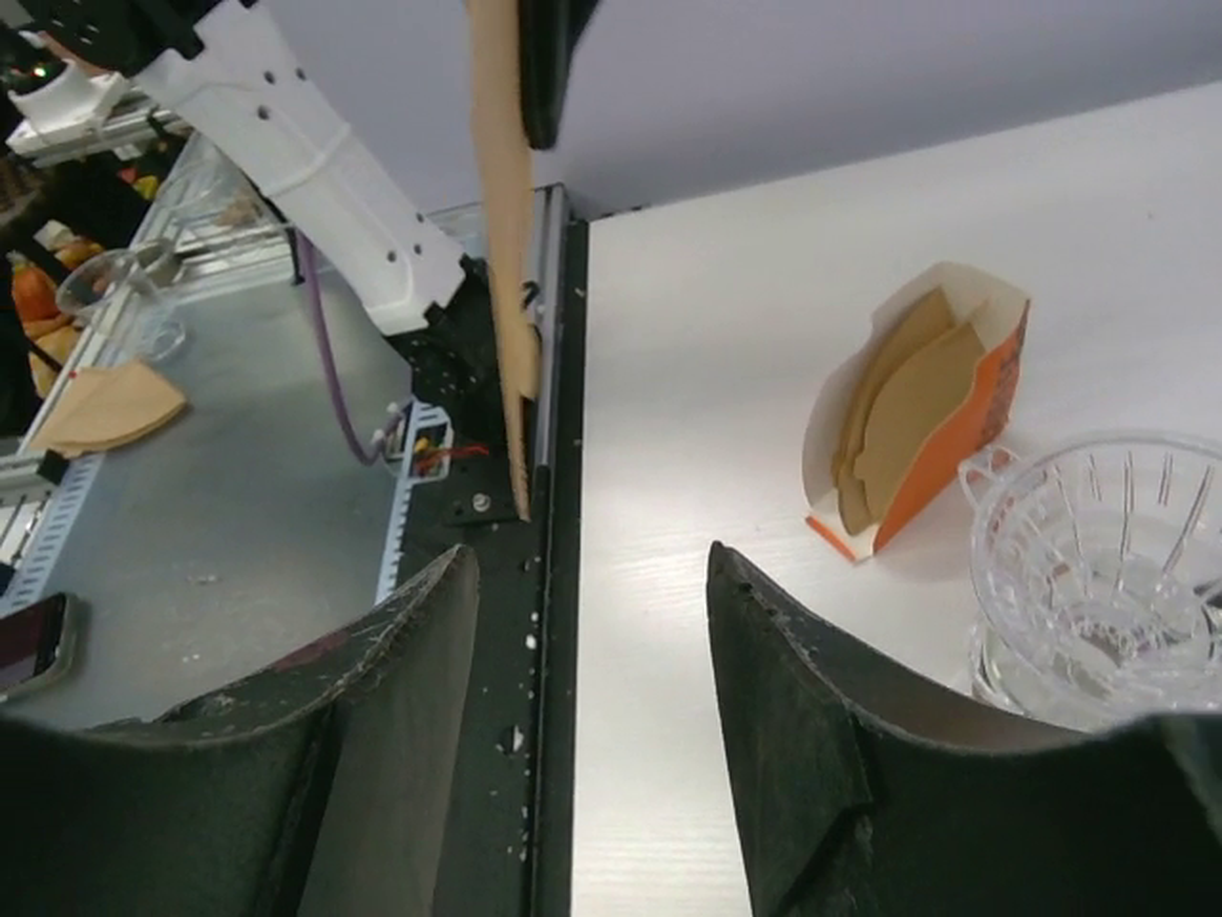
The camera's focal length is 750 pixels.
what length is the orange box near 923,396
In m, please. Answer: 0.186 m or so.
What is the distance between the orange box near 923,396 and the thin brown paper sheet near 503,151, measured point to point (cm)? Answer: Just about 36.9 cm.
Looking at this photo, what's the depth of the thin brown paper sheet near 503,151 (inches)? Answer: 5.3 in, roughly.
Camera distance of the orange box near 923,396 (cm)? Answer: About 44.2 cm.
